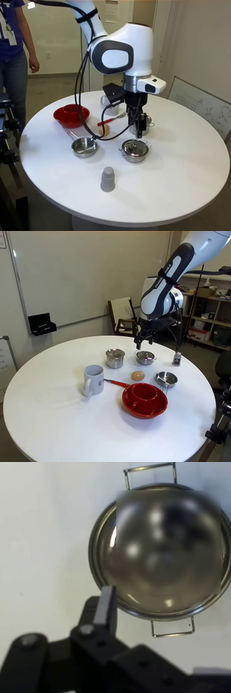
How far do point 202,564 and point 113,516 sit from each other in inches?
2.53

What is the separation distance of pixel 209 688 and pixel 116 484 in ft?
0.585

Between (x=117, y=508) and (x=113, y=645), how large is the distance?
0.111m

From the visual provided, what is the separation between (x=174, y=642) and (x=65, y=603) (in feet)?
0.338

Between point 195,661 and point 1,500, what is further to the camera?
point 195,661

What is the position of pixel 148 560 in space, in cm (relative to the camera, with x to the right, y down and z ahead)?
(2.1, -1.1, 19.6)

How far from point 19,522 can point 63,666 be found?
0.556ft

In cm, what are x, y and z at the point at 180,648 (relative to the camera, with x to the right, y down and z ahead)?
(5.9, 6.4, 28.5)

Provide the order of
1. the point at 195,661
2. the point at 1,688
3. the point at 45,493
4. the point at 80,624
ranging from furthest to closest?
the point at 195,661 → the point at 45,493 → the point at 80,624 → the point at 1,688

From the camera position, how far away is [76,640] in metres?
0.115

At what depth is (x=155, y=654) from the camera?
3.82 inches

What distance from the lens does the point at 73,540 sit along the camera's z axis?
0.256m

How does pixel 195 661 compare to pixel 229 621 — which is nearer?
pixel 229 621

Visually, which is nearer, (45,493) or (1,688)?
(1,688)

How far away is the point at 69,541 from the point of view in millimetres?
257

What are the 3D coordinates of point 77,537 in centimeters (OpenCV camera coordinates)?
(-2.9, -3.2, 25.3)

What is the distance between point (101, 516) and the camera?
0.687 feet

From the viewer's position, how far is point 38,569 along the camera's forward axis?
0.899 ft

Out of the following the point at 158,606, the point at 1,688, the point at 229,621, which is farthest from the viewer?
the point at 229,621

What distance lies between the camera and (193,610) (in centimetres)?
21.9

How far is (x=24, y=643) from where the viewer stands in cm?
11.0

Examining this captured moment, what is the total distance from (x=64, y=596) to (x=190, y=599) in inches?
4.68

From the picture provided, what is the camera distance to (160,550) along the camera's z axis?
0.629ft
